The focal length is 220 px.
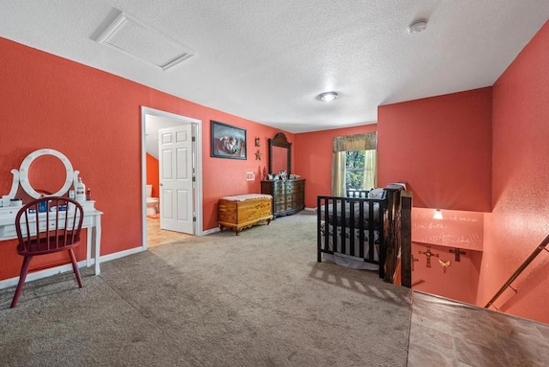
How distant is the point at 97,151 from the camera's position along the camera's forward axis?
2588 millimetres

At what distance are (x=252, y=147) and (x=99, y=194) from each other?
3293 millimetres

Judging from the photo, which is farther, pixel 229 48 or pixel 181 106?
pixel 181 106

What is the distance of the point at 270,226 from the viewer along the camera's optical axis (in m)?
4.66

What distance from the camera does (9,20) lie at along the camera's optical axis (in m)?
1.72

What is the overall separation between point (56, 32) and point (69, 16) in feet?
1.12

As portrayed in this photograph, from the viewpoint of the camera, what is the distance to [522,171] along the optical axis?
8.24 feet

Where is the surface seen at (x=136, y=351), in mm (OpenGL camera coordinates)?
(-863, -1037, -1349)

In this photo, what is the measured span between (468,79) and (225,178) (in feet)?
13.5

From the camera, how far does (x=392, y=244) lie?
247 centimetres

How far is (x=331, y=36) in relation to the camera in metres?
2.07

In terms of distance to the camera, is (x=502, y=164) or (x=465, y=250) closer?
(x=502, y=164)

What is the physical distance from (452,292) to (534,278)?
2.86 metres

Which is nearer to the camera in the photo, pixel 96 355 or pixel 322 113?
pixel 96 355

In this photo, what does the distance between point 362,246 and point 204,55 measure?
276 centimetres

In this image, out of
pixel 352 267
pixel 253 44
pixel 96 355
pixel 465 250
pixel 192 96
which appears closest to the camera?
pixel 96 355

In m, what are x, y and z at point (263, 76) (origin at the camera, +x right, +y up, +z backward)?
(-0.16, 1.41, -2.87)

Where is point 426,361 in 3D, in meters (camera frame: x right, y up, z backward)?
(0.89, -1.05, -1.39)

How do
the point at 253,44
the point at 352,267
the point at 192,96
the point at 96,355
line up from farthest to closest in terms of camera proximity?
the point at 192,96 → the point at 352,267 → the point at 253,44 → the point at 96,355

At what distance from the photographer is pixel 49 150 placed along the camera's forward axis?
7.16 ft

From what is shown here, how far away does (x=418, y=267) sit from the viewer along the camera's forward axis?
15.8 feet

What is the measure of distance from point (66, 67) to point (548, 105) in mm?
4762

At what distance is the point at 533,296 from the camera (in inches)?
85.4
